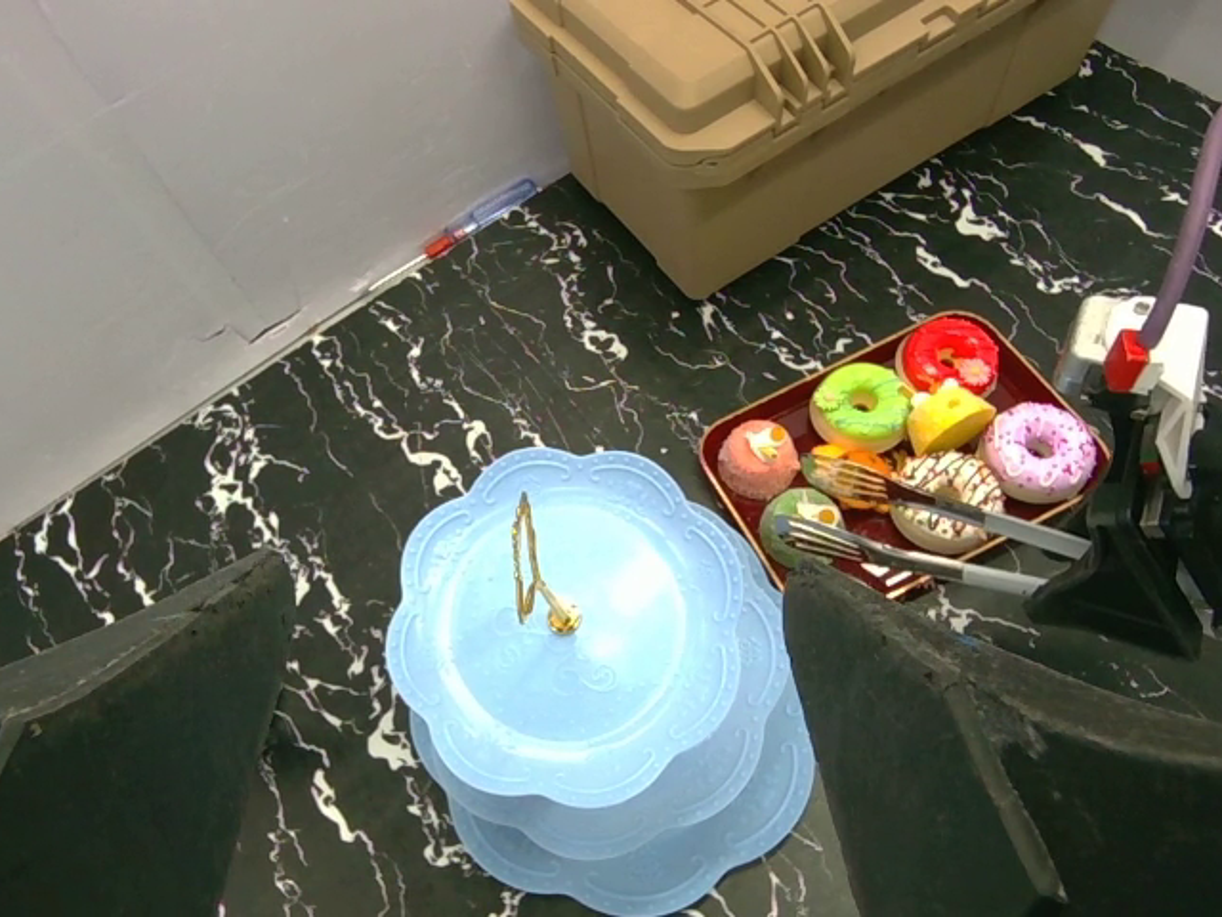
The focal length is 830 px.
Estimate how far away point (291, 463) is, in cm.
67.7
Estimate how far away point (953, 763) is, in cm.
8.7
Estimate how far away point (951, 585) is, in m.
0.541
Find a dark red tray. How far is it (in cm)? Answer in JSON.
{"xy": [1020, 386], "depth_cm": 59.0}
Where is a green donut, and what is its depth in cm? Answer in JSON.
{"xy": [863, 400], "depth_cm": 59.0}
